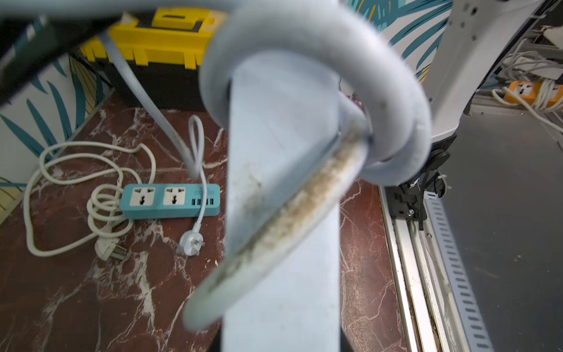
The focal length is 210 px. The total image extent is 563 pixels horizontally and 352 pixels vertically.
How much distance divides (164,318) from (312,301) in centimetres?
36.3

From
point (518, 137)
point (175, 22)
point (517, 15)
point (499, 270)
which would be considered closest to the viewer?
point (517, 15)

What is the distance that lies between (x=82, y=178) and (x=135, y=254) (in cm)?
20.9

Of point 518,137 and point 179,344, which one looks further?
point 518,137

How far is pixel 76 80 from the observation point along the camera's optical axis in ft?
1.724

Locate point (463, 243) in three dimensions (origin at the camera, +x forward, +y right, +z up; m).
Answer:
(0.417, 0.355, -0.123)

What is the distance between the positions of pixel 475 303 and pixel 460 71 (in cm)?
35.5

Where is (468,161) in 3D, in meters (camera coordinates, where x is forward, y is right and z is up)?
(0.533, 0.464, 0.033)

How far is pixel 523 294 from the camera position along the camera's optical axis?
0.371 meters

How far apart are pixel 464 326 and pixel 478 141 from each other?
1.502ft

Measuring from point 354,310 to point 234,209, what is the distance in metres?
0.371

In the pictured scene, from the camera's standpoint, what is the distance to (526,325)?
13.62 inches

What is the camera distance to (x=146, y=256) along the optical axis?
0.363 metres

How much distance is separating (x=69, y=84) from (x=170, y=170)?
33.7 centimetres

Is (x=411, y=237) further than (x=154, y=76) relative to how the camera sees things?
No

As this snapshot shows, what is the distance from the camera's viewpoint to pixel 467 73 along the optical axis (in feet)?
0.842

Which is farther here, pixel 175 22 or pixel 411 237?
pixel 175 22

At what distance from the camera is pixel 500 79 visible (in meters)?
0.707

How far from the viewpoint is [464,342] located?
328 mm

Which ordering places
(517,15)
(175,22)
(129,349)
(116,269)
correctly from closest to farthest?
1. (517,15)
2. (129,349)
3. (116,269)
4. (175,22)

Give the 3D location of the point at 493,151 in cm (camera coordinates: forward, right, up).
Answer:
(55.7, 55.1, 5.9)

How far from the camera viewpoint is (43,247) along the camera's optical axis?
35.8 cm

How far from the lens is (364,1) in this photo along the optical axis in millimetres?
508
